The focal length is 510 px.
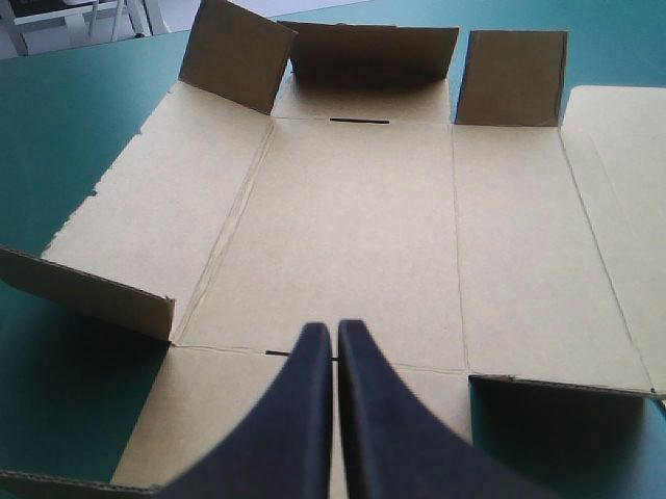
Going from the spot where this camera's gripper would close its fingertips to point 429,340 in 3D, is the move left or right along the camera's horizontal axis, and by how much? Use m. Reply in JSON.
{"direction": "right", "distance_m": 0.057}

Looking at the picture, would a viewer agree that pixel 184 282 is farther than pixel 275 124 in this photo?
No

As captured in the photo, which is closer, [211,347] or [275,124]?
[211,347]

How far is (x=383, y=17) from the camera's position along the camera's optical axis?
688 millimetres

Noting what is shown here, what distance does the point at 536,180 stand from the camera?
0.394 meters

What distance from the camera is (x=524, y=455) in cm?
25.4

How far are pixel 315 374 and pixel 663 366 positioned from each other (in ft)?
0.881

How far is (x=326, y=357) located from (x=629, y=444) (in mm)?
230

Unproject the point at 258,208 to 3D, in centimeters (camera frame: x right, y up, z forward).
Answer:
(-5.4, 1.2, 39.2)

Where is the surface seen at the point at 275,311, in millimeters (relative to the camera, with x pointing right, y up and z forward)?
(-34, -55, 324)

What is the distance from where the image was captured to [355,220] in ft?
1.239

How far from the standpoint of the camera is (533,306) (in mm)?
315

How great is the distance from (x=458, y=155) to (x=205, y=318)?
0.781ft

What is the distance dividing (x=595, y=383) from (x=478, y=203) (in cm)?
14.9

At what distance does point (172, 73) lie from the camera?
1.887 feet

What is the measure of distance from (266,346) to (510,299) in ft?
0.497

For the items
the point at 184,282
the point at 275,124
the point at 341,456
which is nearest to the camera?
the point at 341,456

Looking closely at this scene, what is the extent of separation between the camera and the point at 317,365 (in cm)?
9.5

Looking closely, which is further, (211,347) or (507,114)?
(507,114)

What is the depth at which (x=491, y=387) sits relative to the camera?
0.279 m

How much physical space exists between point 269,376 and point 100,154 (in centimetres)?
28.9

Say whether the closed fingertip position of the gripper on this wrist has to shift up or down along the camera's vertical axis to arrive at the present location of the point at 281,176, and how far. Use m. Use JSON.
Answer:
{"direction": "up", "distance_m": 0.071}

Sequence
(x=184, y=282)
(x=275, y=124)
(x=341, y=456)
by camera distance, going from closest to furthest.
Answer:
(x=341, y=456)
(x=184, y=282)
(x=275, y=124)

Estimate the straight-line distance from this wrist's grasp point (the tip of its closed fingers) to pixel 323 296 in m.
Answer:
0.210

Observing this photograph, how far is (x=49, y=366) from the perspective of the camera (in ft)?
1.016

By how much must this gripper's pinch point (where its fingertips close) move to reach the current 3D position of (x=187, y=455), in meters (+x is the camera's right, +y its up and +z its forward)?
(-0.073, -0.086, 0.143)

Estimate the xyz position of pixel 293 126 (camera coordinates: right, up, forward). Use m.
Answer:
(-0.032, 0.089, 0.467)
